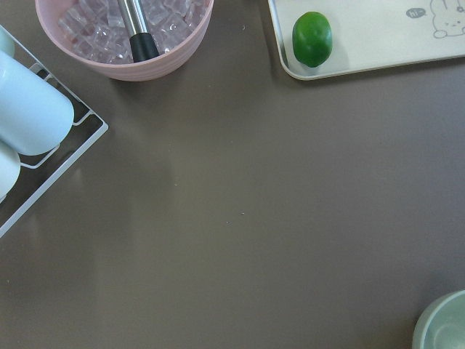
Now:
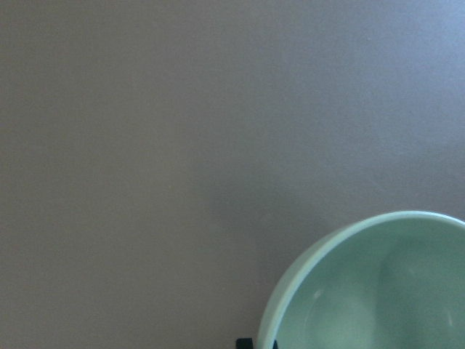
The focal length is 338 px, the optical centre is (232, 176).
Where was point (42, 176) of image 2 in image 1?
[335, 253]
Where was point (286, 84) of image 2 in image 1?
[449, 215]
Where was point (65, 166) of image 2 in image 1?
[344, 249]
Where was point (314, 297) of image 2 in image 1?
out of view
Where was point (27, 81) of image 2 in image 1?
[330, 211]
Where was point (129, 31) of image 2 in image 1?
[371, 189]
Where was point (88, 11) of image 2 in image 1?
[354, 180]
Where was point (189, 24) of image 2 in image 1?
[399, 185]
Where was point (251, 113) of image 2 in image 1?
[430, 229]
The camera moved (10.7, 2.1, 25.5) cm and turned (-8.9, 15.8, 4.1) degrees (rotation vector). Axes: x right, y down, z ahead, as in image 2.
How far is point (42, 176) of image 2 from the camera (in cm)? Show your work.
Same point in image 1: (335, 253)
Lens distortion: small
Corrected for the turn = (335, 253) rotated by (8.9, -15.8, -4.1) degrees = (241, 193)
Shift in x = 241 − 42 = 199 px
Pixels from centre = 241 − 232 = 9 px
Depth = (focal length × move right − pixels from centre × move ahead) ÷ shift = (338 × 10.7 − 9 × 25.5) ÷ 199 = (3616.6 − 229.5) ÷ 199 = 3387.1 ÷ 199 = 17.0 cm
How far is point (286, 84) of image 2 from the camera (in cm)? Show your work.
Same point in image 1: (449, 215)
Lens distortion: small
Corrected for the turn = (449, 215) rotated by (8.9, -15.8, -4.1) degrees = (334, 150)
Shift in y = 150 − 84 = 66 px
Pixels from centre = 150 − 176 = -26 px
Depth = (focal length × move down − pixels from centre × move ahead) ÷ shift = (338 × 2.1 − (-26) × 25.5) ÷ 66 = (709.8 − (-663)) ÷ 66 = 1372.8 ÷ 66 = 20.8 cm
